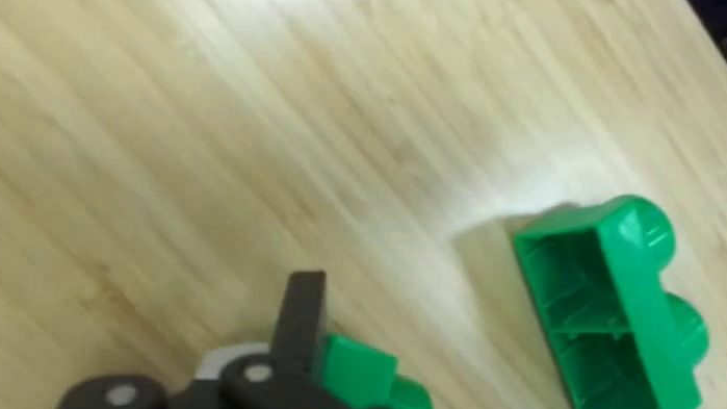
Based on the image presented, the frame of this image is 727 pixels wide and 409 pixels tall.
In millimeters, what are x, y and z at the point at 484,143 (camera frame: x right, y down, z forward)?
(35, -18, 217)

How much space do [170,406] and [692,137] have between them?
208mm

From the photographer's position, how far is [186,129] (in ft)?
0.591

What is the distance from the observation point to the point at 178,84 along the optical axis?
0.180 m

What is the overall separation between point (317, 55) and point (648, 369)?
11.9 cm

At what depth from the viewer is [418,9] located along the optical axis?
211 mm

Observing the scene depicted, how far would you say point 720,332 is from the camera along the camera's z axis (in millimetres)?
255

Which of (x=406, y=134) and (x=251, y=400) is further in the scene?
(x=406, y=134)

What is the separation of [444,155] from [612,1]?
85 mm

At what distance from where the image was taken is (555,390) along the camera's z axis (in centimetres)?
22.1

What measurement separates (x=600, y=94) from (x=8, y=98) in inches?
6.58

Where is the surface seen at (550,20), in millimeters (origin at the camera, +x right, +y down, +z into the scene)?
(57, -56, 232)

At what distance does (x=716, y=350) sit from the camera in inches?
9.97

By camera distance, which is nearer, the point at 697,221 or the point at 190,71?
the point at 190,71

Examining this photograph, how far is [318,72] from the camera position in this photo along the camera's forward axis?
19.6 cm

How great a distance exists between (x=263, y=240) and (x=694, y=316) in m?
0.126

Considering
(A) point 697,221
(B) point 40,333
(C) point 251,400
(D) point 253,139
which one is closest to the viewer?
(C) point 251,400

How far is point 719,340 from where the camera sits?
254mm

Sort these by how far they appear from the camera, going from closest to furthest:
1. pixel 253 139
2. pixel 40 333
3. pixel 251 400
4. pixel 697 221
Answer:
pixel 251 400, pixel 40 333, pixel 253 139, pixel 697 221

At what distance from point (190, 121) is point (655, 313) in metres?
0.130

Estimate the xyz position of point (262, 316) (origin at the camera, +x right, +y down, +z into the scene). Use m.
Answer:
(-0.024, 0.027, 0.184)

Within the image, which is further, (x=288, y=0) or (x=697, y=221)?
(x=697, y=221)

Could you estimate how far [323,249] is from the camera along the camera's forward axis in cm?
19.3
